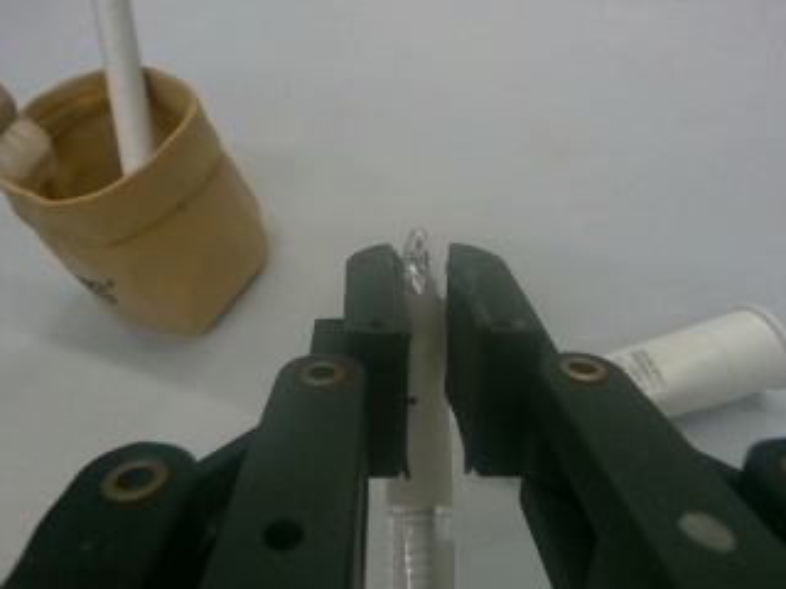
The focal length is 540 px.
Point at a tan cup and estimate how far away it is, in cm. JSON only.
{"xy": [153, 231], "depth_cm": 17.1}
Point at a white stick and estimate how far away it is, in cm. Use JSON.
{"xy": [128, 126], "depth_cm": 18.6}
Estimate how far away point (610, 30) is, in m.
0.290
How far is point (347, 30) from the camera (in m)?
0.338
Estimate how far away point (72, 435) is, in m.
0.196
